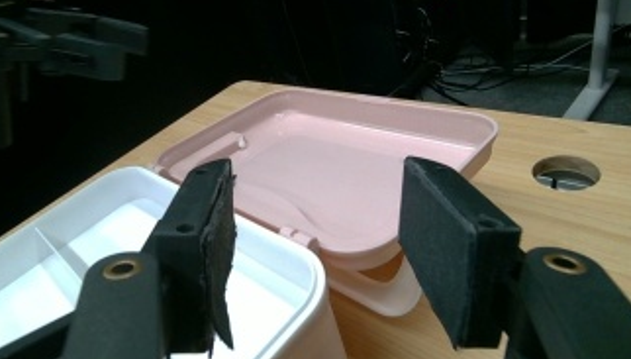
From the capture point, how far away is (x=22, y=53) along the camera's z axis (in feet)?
0.802

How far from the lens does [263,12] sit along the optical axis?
148.8cm

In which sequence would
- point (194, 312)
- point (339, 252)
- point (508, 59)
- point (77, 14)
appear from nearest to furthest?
point (194, 312), point (339, 252), point (77, 14), point (508, 59)

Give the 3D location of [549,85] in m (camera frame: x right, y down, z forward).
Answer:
(0.903, -0.367, 1.701)

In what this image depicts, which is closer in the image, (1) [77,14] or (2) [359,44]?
(1) [77,14]

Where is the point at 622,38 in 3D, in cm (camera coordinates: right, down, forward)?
(123.2, -57.2, 178.1)

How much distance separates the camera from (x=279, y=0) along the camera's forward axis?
4.993 ft

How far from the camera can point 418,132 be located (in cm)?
32.4

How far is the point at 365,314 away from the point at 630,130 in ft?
0.999

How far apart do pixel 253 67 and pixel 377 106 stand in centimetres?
131.0

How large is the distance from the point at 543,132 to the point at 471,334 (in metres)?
0.416

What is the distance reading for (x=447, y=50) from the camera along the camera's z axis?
6.670 ft

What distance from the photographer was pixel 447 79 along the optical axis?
6.332 feet

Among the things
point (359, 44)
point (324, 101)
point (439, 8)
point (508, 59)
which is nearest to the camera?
point (324, 101)

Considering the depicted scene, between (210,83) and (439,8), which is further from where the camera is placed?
(439,8)

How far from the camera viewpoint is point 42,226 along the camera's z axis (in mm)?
279

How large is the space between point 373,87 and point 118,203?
152.9cm

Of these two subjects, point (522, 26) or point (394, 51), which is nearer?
point (394, 51)

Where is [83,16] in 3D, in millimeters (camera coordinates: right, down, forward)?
(-180, -126, 310)

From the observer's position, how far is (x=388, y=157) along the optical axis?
0.312 metres

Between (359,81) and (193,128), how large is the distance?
1176 mm

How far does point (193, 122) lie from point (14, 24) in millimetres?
419

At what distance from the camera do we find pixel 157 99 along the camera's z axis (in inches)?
51.82
